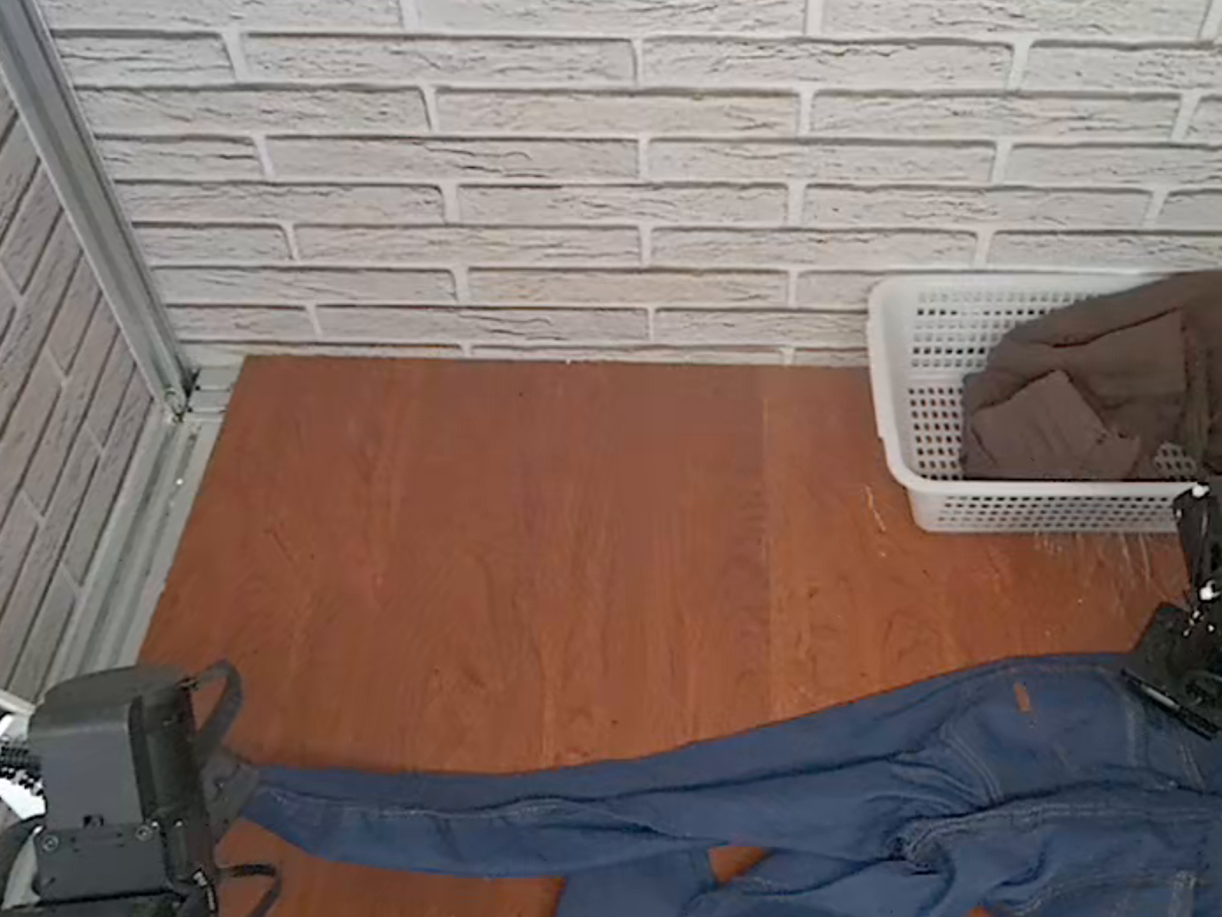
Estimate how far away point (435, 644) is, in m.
1.060
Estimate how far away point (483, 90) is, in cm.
105.1
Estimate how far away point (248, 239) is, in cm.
115.4
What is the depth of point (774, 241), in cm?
116.6
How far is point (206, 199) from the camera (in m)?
1.117
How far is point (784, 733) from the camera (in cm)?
99.6
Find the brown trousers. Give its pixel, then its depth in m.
(1179, 374), 1.132 m
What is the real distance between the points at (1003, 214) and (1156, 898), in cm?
60.6
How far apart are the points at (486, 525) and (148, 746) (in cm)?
59.9
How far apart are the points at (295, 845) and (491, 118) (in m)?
0.612
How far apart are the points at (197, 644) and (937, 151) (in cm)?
74.9
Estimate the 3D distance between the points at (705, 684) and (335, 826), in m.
0.340
